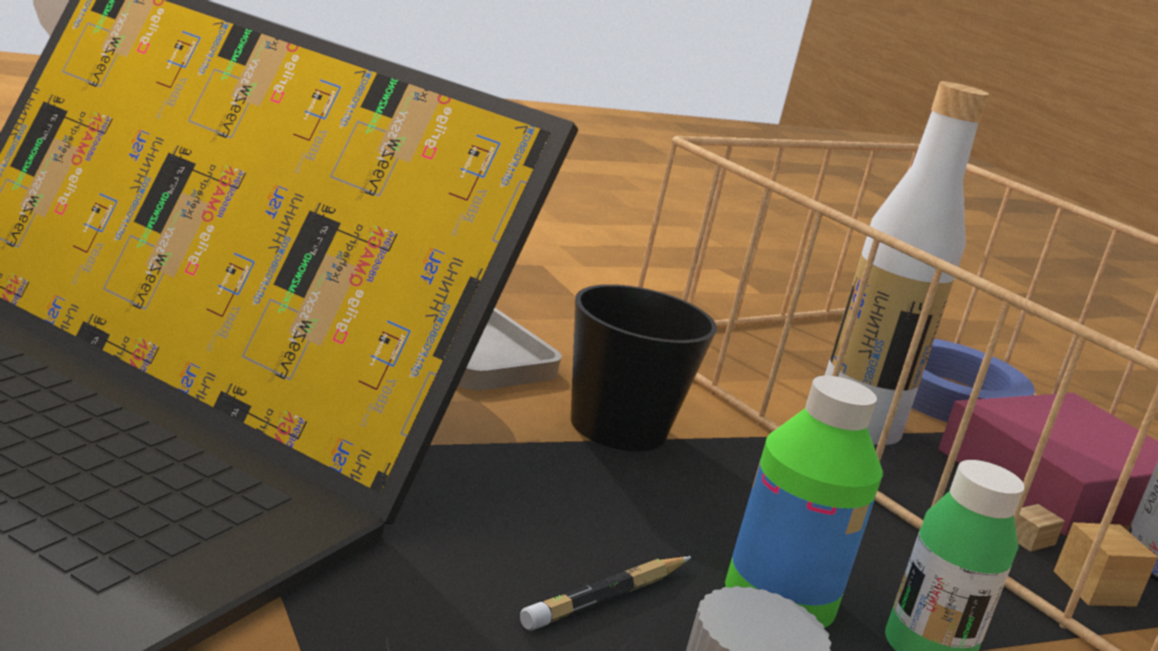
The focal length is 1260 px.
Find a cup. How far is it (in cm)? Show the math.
Location: (633, 368)
Opposite edges: (573, 363), (695, 374)
Size in the image = sqrt((695 - 573)^2 + (374 - 363)^2) = 122 px
Actual size: about 7.1 cm
Depth = focal length * actual size / size in the image = 1260 * 7.1 / 122 = 73.3 cm
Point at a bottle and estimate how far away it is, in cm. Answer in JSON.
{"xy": [903, 278], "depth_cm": 78.0}
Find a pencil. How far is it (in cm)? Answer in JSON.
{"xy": [597, 592], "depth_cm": 57.7}
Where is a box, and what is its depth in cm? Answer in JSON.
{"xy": [1067, 457], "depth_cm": 77.0}
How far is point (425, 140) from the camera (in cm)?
63.7
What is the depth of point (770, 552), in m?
0.588
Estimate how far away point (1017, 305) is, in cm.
65.8
